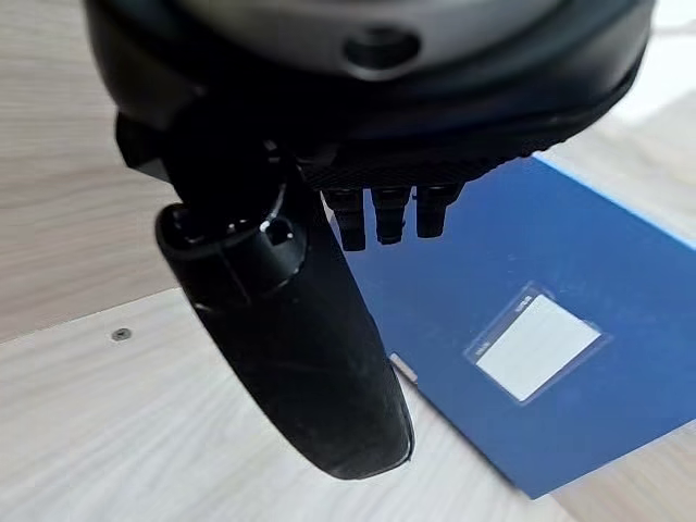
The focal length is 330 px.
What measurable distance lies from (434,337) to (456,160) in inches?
9.69

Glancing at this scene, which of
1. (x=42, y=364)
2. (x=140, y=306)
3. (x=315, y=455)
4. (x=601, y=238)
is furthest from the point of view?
(x=140, y=306)

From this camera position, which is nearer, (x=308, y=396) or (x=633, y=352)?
(x=308, y=396)

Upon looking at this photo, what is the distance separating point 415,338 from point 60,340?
0.962 feet

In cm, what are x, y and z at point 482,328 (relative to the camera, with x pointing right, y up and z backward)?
(10.5, -4.4, -25.5)

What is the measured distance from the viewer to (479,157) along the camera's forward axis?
6.2 centimetres

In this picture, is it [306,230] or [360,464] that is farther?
[360,464]

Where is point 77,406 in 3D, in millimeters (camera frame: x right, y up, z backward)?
(-186, -93, -227)

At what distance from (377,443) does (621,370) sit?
0.199 meters

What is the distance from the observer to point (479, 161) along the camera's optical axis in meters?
0.064

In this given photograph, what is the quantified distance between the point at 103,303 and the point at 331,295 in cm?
30.8

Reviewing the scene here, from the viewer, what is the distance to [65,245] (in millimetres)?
234

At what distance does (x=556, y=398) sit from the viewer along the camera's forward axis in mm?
234

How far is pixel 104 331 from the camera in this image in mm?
278

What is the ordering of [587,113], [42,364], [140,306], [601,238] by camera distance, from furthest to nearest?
[140,306]
[42,364]
[601,238]
[587,113]

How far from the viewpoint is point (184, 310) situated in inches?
12.52

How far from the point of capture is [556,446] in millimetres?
245

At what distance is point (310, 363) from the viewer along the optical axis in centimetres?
6.7

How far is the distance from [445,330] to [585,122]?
241mm

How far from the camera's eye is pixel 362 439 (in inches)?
3.24

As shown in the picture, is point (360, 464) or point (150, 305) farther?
point (150, 305)

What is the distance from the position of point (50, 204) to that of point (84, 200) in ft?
0.060

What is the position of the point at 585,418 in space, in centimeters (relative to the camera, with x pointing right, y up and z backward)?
(16.3, -10.0, -22.5)
